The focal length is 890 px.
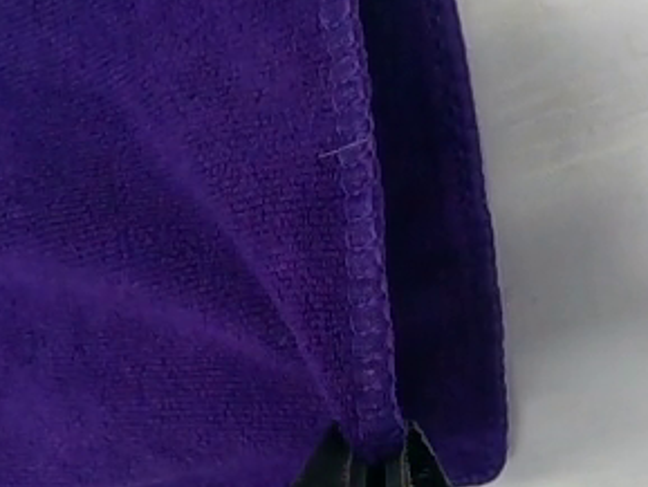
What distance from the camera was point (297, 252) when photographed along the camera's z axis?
15.3 cm

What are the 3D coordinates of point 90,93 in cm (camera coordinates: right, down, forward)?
(-4.4, -2.8, 17.3)

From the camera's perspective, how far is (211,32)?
159 millimetres

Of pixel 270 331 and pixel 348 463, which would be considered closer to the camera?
pixel 348 463

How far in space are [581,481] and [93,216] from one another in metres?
0.111

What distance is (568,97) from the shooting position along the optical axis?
0.499 ft

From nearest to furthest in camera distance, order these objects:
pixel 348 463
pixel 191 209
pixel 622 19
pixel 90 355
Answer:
1. pixel 348 463
2. pixel 622 19
3. pixel 191 209
4. pixel 90 355

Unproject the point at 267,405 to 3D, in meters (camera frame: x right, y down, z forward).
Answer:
(-0.011, 0.032, 0.172)

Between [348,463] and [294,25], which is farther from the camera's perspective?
[294,25]

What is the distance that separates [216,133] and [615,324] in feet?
0.266

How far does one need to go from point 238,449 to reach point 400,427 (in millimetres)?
57

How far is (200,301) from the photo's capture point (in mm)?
171

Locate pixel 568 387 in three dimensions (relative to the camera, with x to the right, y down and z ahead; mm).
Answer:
(48, 28, 168)

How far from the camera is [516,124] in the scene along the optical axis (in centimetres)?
15.6

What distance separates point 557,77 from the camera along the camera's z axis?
0.152 metres

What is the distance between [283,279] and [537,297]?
0.159 feet

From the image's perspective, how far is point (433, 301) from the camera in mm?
167

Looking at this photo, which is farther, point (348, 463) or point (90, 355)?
point (90, 355)

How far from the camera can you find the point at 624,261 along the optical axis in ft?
0.517

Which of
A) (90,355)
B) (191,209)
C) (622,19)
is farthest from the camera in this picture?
(90,355)

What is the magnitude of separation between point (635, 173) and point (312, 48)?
2.34 inches

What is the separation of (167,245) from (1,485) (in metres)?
0.082

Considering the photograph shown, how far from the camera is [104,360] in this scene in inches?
7.35
